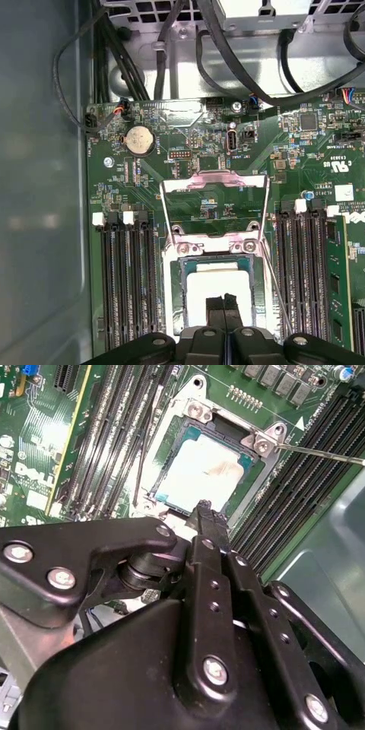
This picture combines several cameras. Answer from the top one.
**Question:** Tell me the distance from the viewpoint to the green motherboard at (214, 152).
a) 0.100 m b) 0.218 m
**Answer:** b)

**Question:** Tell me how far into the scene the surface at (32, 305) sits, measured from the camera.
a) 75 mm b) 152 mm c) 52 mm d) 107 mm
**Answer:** b)

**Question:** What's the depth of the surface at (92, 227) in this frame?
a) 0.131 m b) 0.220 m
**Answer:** b)

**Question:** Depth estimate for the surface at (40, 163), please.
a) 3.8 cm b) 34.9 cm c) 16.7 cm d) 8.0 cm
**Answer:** c)

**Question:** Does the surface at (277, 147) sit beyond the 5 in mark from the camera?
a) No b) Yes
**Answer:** b)

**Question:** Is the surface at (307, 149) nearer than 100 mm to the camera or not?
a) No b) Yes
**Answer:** a)

